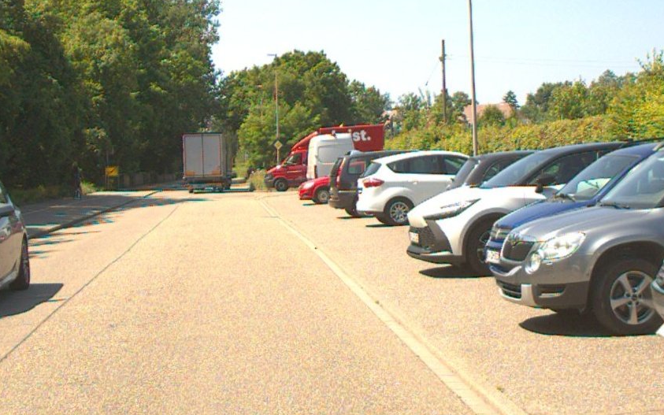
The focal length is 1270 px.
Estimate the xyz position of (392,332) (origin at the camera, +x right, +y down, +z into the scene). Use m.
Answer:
(0.56, 1.11, 11.96)

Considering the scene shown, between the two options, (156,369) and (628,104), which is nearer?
(156,369)

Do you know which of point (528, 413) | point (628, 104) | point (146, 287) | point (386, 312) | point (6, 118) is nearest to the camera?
point (528, 413)

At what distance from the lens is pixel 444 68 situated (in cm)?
7660

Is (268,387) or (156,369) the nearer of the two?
(268,387)

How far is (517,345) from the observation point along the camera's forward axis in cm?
1087

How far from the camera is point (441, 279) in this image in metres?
16.5

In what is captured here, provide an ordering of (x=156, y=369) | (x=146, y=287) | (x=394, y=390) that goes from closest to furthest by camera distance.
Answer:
(x=394, y=390) < (x=156, y=369) < (x=146, y=287)

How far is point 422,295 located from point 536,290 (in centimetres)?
350

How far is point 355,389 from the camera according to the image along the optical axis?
29.3 ft

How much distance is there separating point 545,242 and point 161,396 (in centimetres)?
420

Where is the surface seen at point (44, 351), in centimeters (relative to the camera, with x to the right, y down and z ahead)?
(-241, 115, 1057)

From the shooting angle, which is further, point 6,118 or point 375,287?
point 6,118

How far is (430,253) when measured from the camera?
17070 mm

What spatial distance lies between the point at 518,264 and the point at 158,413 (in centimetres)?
471

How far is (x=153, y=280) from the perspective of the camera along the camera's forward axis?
17.1 metres

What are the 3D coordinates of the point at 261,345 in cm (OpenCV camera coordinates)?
(-62, 114, 1103)

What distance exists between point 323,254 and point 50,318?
9348mm

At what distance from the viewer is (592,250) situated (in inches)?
436

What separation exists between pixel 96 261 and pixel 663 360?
13.3 m

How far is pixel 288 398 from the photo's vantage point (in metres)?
8.58

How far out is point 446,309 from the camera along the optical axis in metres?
13.6

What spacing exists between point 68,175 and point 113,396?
71.8m
